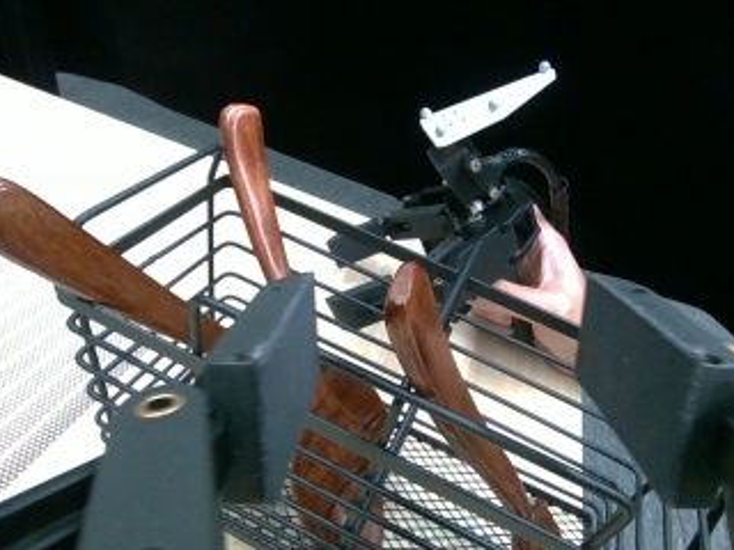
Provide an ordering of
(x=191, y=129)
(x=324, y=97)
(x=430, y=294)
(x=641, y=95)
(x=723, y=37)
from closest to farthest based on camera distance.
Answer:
(x=430, y=294) < (x=723, y=37) < (x=641, y=95) < (x=324, y=97) < (x=191, y=129)

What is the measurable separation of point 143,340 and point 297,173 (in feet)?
4.546

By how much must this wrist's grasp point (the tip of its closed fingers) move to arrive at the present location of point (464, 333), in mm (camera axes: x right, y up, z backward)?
(48, -32, -222)

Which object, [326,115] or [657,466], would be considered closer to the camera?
[657,466]

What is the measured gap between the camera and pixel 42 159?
0.401m

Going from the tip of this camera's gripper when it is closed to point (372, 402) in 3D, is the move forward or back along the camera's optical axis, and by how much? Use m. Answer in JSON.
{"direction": "forward", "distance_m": 0.106}

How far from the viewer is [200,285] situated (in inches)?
13.19

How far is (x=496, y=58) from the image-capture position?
111.3cm

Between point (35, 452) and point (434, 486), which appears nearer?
point (434, 486)

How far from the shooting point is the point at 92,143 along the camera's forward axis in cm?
43.3

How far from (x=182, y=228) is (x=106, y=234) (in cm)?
4.9

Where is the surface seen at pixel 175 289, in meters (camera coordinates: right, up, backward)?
(-0.121, -0.010, -0.326)

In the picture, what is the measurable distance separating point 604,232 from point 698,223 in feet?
0.712

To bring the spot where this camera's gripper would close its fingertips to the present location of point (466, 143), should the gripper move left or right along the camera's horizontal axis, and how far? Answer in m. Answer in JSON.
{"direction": "right", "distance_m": 0.036}

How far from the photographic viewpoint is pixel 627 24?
3.180 feet

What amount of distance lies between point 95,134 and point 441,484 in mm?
443

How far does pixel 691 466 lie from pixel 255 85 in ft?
4.813

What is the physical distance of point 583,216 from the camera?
1.260 m

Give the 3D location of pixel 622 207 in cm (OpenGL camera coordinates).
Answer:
(64.4, 17.0, -120.2)

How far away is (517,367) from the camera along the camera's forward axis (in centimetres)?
32.9

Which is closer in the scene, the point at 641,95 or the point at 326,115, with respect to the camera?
the point at 641,95

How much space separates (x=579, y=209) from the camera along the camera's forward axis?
1.253 meters

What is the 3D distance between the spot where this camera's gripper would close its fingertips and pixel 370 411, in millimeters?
117

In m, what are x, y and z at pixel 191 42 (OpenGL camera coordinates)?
(-0.465, 0.623, -1.365)

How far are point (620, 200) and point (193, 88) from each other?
3.973 ft

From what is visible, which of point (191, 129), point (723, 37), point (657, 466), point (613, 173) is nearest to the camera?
point (657, 466)

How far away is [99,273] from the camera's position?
0.457ft
